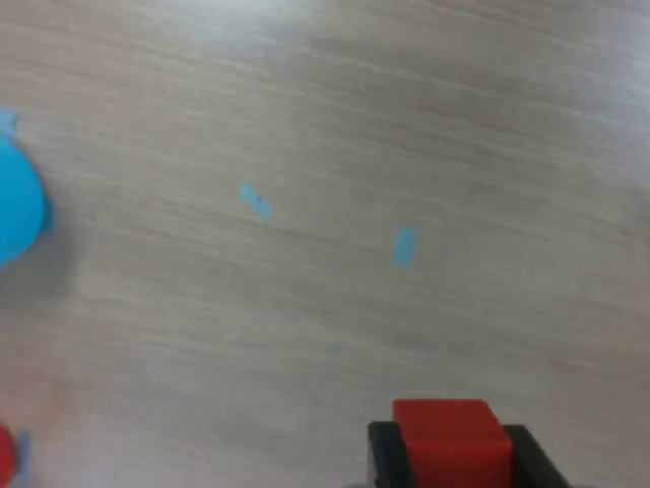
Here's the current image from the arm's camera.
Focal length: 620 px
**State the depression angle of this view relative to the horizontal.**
73 deg

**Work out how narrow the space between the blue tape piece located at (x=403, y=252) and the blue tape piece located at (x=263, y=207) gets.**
7.5 centimeters

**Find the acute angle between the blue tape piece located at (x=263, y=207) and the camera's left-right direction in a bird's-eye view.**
42 deg

